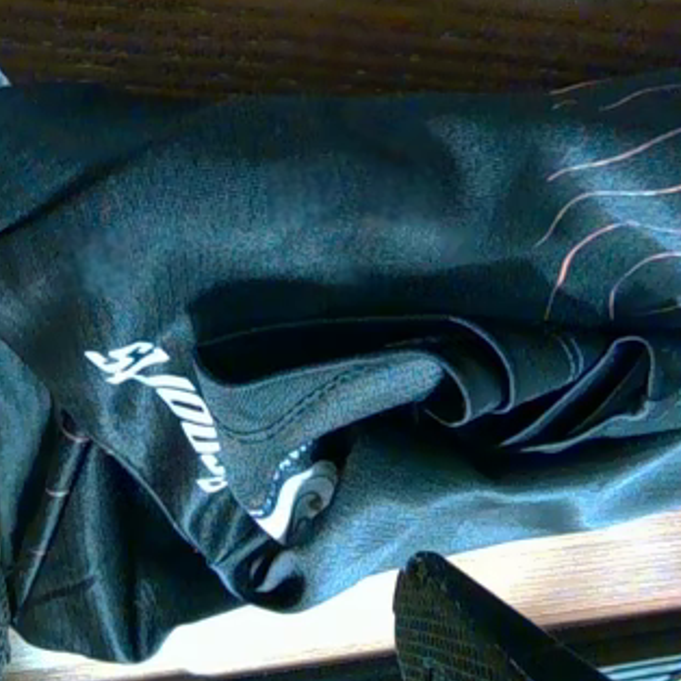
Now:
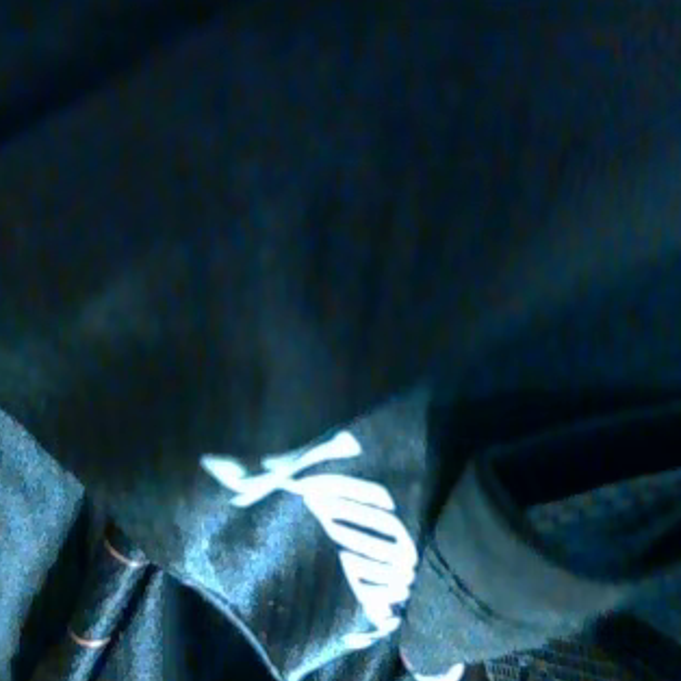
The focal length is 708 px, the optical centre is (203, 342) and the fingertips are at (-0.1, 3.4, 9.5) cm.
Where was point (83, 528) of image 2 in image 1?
[51, 427]
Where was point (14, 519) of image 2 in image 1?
[11, 420]
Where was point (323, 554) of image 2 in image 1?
[174, 425]
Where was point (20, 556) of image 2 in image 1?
[16, 448]
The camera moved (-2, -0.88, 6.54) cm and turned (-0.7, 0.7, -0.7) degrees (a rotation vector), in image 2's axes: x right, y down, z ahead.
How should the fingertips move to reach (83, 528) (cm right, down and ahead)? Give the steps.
In image 1: (51, 427)
Lens distortion: small
Corrected for the turn = (51, 427) rotated by (0.7, -0.7, 0.7) degrees = (41, 417)
Parallax in y = 417 − 528 = -111 px
Pixels from centre = 417 − 342 = 75 px
Depth = (focal length × move down − pixels from centre × move ahead) ÷ parallax = (708 × (-0.88) − 75 × 6.54) ÷ (-111) = (-623.04 − 490.5) ÷ (-111) = -1113.54 ÷ (-111) = 10.0 cm
Right of the camera = (x − centre x) × depth ÷ focal length = (83 − 203) × 10.0 ÷ 708 = -1.7 cm
Down from the camera = (y − centre y) × depth ÷ focal length = (528 − 342) × 10.0 ÷ 708 = 2.6 cm
From the fingertips = (right, down, depth) − fingertips = (-1.7, 2.6, 10.0) − (-0.1, 3.4, 9.5) = (-1.6, -0.8, 0.5) cm
Is that point where the fingertips would close? maybe
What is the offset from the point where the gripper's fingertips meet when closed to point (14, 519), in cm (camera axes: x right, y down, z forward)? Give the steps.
In image 1: (11, 420)
Lens distortion: small
Corrected for the turn = (11, 420) rotated by (0.7, -0.7, 0.7) degrees = (1, 409)
Parallax in y = 409 − 519 = -110 px
Pixels from centre = 409 − 342 = 67 px
Depth = (focal length × move down − pixels from centre × move ahead) ÷ parallax = (708 × (-0.88) − 67 × 6.54) ÷ (-110) = (-623.04 − 438.18) ÷ (-110) = -1061.22 ÷ (-110) = 9.6 cm
Right of the camera = (x − centre x) × depth ÷ focal length = (14 − 203) × 9.6 ÷ 708 = -2.6 cm
Down from the camera = (y − centre y) × depth ÷ focal length = (519 − 342) × 9.6 ÷ 708 = 2.4 cm
From the fingertips = (right, down, depth) − fingertips = (-2.6, 2.4, 9.6) − (-0.1, 3.4, 9.5) = (-2.5, -1.0, 0.1) cm
Is that point where the fingertips would close? maybe
